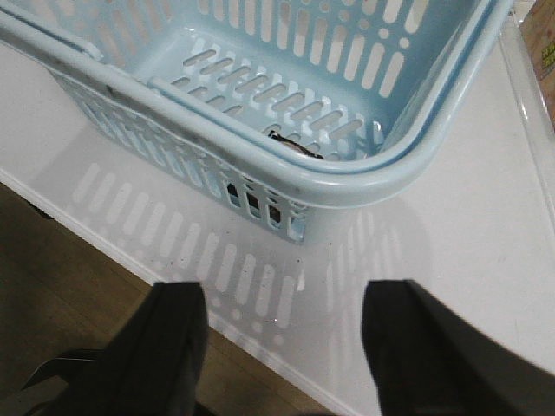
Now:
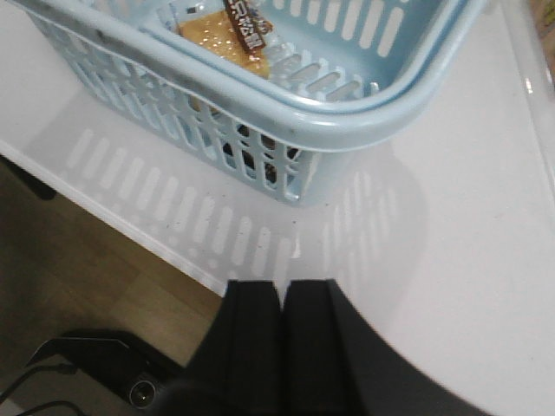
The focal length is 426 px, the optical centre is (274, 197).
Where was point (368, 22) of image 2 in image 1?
[371, 63]
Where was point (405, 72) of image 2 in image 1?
[409, 131]
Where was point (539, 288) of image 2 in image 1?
[543, 331]
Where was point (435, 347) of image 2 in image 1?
hidden
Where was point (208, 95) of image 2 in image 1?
[215, 151]
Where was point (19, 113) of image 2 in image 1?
[27, 147]
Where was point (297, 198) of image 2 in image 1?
[301, 237]
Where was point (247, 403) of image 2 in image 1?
on the gripper
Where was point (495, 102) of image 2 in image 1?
[498, 141]
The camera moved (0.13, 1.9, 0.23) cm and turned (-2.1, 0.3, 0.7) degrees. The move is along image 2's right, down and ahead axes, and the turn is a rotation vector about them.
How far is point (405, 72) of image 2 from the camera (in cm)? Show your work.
Same point in image 1: (409, 131)
Lens distortion: small
With the camera's turn undone = (409, 131) rotated by (2.1, -0.3, -0.7) degrees = (406, 113)
Shift in y = 113 - 72 = 41 px
Pixels from centre = 113 - 197 = -84 px
Depth = (focal length * move down - pixels from centre * move ahead) / shift = (426 * 1.9 - (-84) * 0.23) / 41 = (809.4 - (-19.32)) / 41 = 828.72 / 41 = 20.2 cm
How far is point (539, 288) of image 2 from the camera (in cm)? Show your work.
Same point in image 1: (543, 331)
Lens distortion: small
With the camera's turn undone = (543, 331) rotated by (2.1, -0.3, -0.7) degrees = (539, 310)
Shift in y = 310 - 288 = 22 px
Pixels from centre = 310 - 197 = 113 px
Depth = (focal length * move down - pixels from centre * move ahead) / shift = (426 * 1.9 - 113 * 0.23) / 22 = (809.4 - 25.99) / 22 = 783.41 / 22 = 35.6 cm
